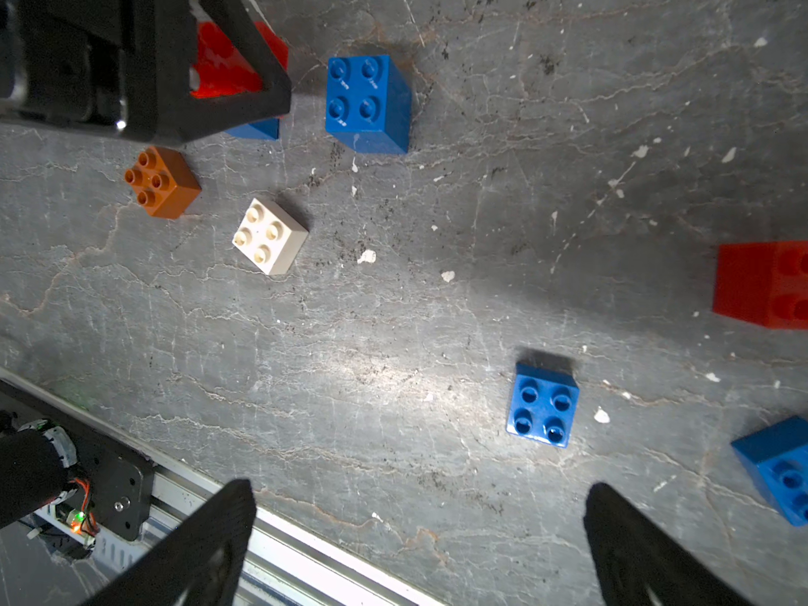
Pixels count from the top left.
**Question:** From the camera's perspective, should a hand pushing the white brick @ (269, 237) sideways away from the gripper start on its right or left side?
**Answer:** Right.

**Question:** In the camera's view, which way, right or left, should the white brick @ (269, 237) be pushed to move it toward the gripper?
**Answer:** Right.

